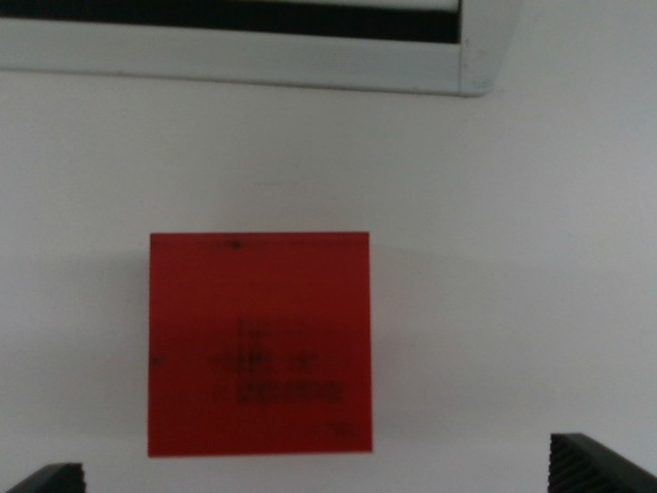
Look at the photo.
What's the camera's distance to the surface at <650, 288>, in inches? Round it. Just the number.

7

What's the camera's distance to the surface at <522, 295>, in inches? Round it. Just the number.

7

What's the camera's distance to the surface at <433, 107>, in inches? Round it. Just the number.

8

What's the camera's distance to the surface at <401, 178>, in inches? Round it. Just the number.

8

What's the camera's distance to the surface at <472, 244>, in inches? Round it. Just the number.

7

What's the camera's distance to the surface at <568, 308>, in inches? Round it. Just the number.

7

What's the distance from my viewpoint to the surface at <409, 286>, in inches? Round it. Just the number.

8

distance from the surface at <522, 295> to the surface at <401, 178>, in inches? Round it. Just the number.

2

